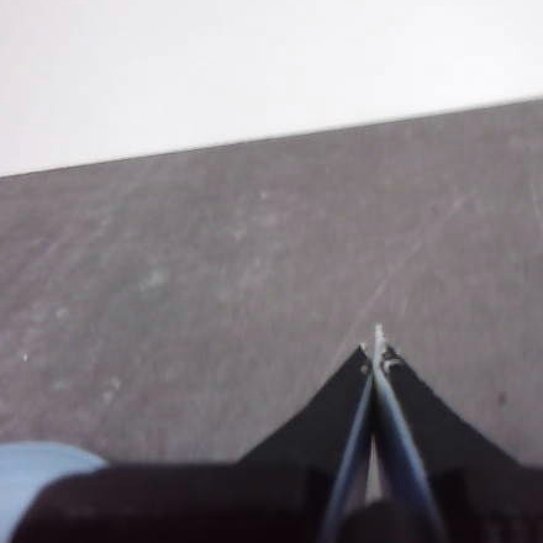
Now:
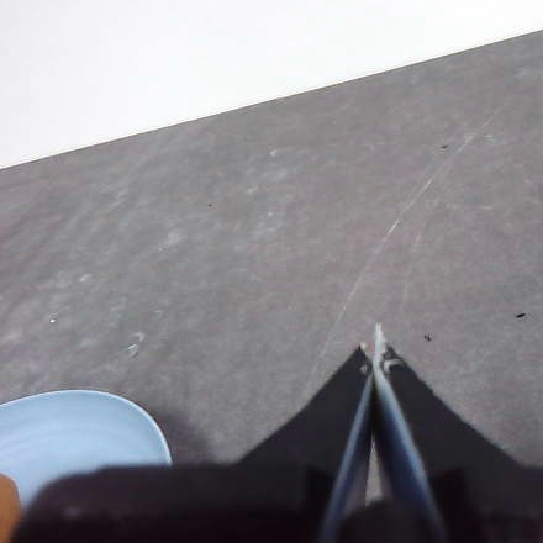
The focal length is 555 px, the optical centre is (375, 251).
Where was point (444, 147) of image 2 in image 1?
[434, 210]
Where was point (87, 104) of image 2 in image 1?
[77, 124]
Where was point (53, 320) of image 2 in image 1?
[26, 356]
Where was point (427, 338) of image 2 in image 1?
hidden
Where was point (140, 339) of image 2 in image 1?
[115, 387]
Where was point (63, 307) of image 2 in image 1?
[37, 343]
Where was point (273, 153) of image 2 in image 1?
[263, 196]
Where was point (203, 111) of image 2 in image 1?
[194, 143]
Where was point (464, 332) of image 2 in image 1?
hidden
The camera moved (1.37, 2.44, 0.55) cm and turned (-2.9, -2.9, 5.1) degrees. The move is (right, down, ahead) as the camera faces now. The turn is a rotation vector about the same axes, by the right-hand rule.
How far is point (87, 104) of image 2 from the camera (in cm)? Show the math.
In image 1: (77, 124)
Lens distortion: small
Without the rotation = (77, 124) rotated by (2.9, 2.9, -5.1) degrees = (98, 123)
Shift in y = 123 - 104 = 19 px
Pixels from centre = 123 - 251 = -128 px
Depth = (focal length * move down - pixels from centre * move ahead) / shift = (555 * 2.44 - (-128) * 0.55) / 19 = (1354.2 - (-70.4)) / 19 = 1424.6 / 19 = 75.0 cm
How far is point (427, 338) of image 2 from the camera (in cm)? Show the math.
In image 1: hidden, so can't triangulate
Depth by eye: about 31.2 cm
